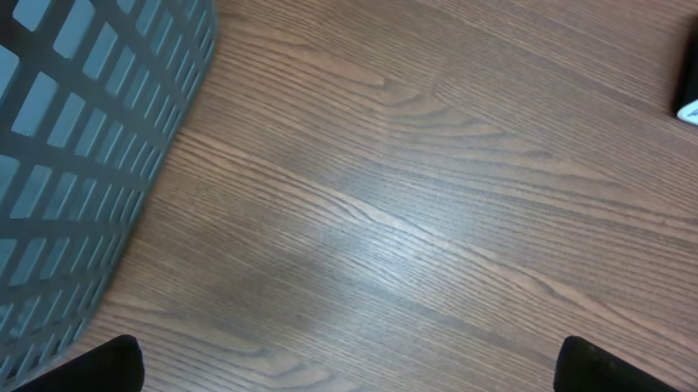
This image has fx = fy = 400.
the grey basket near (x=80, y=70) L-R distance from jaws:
Left: 12 centimetres.
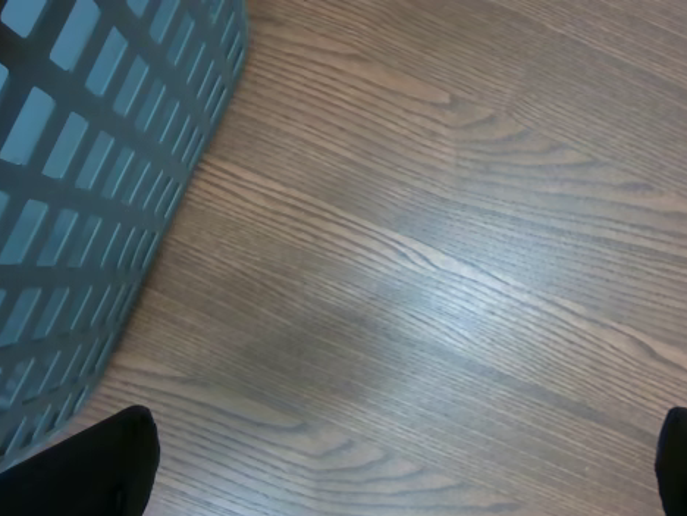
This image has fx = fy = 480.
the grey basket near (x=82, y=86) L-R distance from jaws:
Left: 12 centimetres.
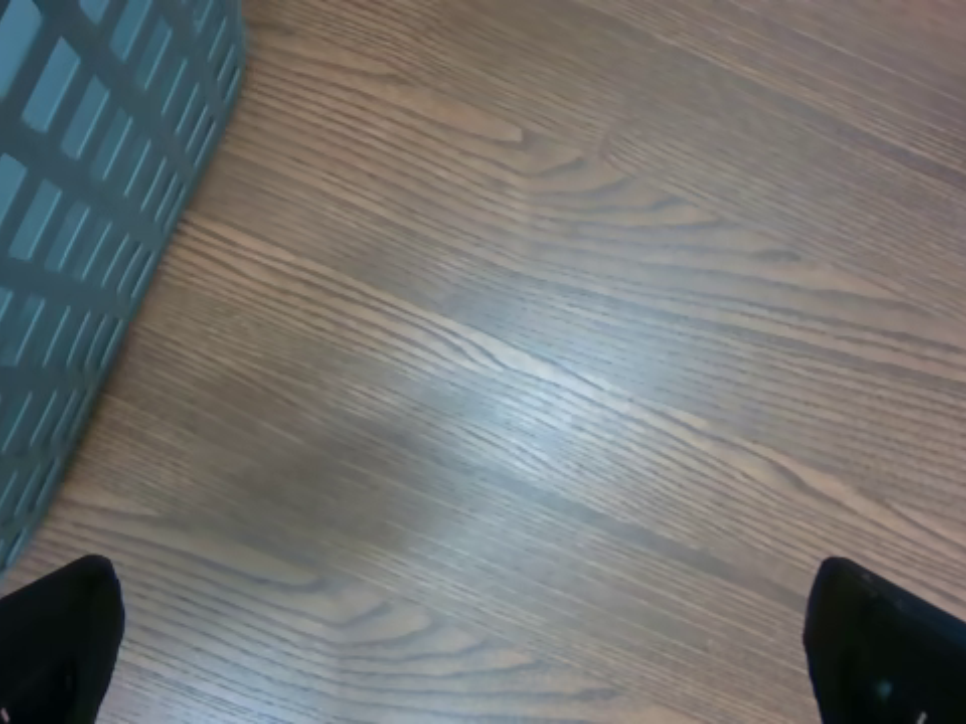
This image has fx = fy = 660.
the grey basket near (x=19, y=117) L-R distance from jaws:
Left: 12 centimetres.
